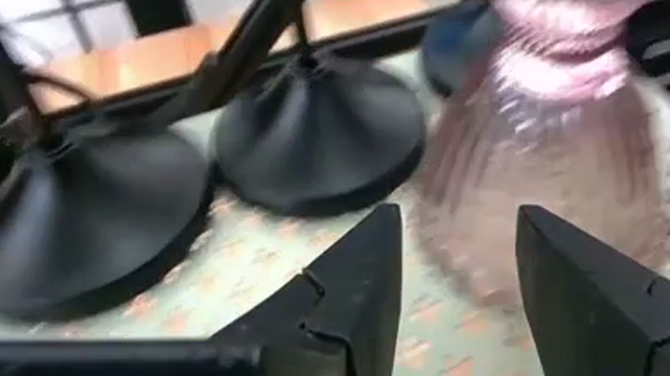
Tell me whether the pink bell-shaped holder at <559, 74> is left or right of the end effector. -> I'm going with right.
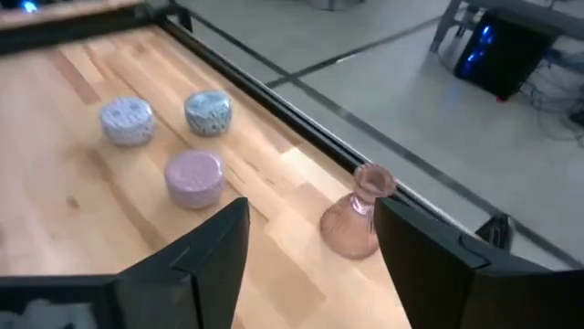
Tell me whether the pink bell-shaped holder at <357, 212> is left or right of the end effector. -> I'm going with right.
